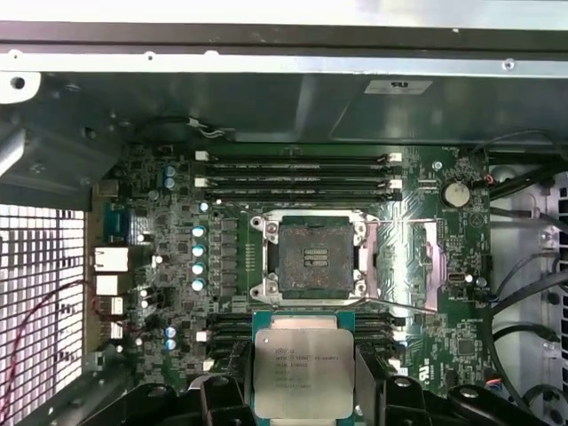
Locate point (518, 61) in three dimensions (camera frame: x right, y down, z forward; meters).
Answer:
(0.092, -0.061, 0.135)

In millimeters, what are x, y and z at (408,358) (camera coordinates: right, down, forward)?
(101, 113, 280)

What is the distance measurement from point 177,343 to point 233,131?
0.557 feet

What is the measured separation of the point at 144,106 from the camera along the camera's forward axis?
0.197m

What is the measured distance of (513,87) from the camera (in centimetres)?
15.1

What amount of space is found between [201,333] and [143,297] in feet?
0.175

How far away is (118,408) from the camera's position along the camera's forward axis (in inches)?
3.74

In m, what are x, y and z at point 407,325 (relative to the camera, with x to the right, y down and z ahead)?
(0.100, 0.086, 0.281)

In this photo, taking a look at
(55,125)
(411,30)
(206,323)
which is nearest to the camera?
(411,30)

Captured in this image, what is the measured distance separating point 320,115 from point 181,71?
0.103 m

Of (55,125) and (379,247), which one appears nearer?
(55,125)

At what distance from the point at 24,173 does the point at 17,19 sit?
0.063 meters

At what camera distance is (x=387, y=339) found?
0.273m

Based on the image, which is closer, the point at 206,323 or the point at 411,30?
the point at 411,30

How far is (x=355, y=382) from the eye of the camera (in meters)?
0.148

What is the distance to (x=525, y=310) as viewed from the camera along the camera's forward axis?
297mm

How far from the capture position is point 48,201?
0.194 meters

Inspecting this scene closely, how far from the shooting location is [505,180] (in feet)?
0.977

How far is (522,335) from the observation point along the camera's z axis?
11.64 inches

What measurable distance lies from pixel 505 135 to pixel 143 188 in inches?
10.83

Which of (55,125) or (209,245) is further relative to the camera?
(209,245)

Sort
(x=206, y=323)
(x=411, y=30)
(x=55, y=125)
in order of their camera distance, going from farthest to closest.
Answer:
(x=206, y=323) > (x=55, y=125) > (x=411, y=30)

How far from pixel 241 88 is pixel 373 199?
149 millimetres
